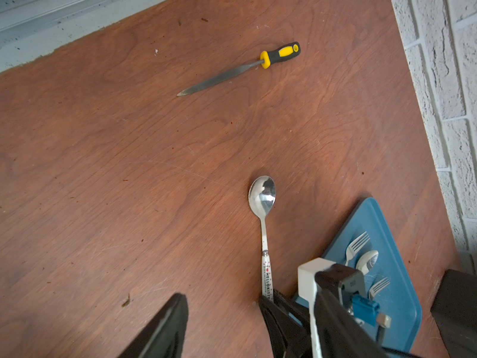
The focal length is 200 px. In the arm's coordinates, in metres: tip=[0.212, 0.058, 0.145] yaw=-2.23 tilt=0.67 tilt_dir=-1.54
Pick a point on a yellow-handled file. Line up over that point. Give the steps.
Yellow-handled file: pixel (240, 67)
Going straight down, the gripper lands at: (185, 225)
Error right in the image ≈ 0.067 m
Error up in the image ≈ 0.170 m
Image right, in the arm's axes = (cos(yaw), sin(yaw)) = (cos(-2.23), sin(-2.23)) = (-0.612, -0.790)
Image up, in the arm's axes = (-sin(yaw), cos(yaw)) = (0.790, -0.612)
Move = error right × image right + error up × image up = 0.067 × (-0.612, -0.790) + 0.170 × (0.790, -0.612) = (0.093, -0.157) m
New position = tip + move = (0.212, 0.058) + (0.093, -0.157) = (0.305, -0.099) m
Distance to move = √(0.093² + (-0.157)²) = 0.182 m
Already lined up (within 0.02 m)? 0.182 ≥ 0.02, so no
